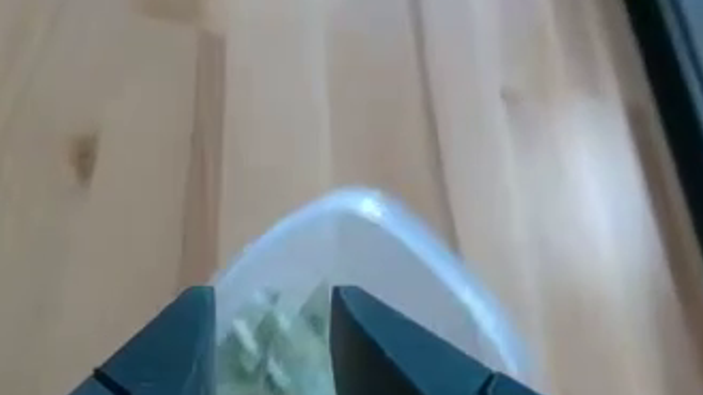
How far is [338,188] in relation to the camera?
264mm

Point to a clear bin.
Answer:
[398, 255]

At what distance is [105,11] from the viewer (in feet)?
0.818

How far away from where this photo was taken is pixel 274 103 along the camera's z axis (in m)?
0.268

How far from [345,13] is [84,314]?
0.591 feet

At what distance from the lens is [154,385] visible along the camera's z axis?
70 millimetres

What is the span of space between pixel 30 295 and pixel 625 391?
221mm

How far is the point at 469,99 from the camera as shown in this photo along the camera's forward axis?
0.323 m

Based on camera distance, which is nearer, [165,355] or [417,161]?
[165,355]

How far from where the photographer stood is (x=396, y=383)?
0.272 ft

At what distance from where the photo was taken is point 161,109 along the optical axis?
241 millimetres

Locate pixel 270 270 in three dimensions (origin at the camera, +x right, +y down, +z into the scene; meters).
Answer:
(-0.022, 0.019, 0.185)

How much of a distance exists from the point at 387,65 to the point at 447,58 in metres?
0.035

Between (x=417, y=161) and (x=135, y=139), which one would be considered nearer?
(x=135, y=139)

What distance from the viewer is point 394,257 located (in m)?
0.201

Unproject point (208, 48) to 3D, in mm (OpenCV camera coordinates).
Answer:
(-56, -58, 265)

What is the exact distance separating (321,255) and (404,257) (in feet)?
0.075

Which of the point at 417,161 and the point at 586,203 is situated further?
the point at 586,203
